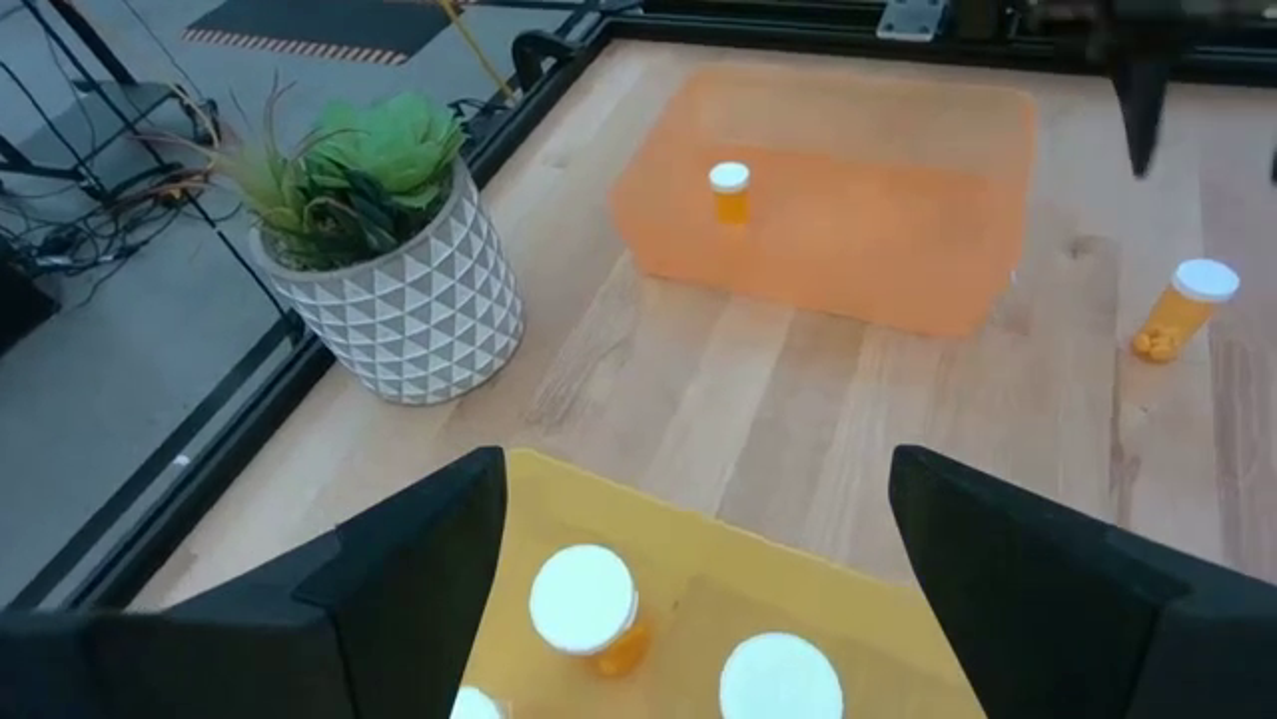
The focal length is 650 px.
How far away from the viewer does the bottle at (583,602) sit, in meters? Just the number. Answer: 0.268
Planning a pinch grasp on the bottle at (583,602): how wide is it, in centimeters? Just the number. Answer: 4.2
